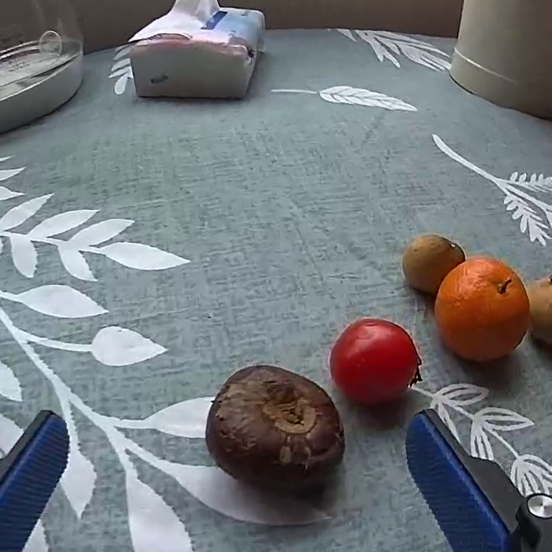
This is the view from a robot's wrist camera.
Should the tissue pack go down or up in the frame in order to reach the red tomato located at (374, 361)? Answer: down
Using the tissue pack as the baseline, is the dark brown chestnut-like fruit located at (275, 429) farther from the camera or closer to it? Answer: closer
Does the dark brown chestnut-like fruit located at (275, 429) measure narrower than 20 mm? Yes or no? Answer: No.
